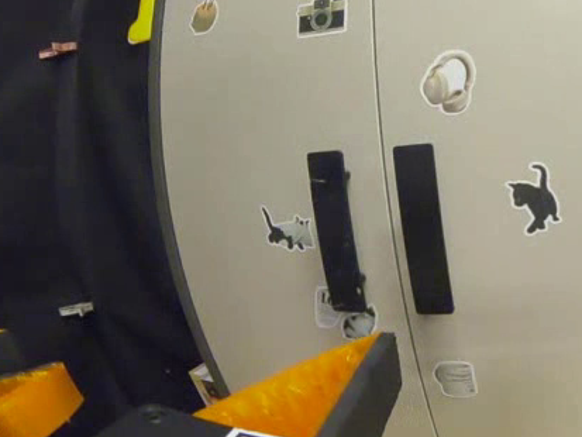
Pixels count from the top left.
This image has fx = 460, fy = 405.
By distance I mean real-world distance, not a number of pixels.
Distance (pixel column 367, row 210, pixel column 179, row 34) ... 297 millimeters
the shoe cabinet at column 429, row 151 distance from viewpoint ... 318 millimeters
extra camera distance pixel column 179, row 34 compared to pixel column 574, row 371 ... 137 millimeters
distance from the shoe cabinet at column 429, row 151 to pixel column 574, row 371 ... 252 millimeters
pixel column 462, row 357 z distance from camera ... 371 millimeters
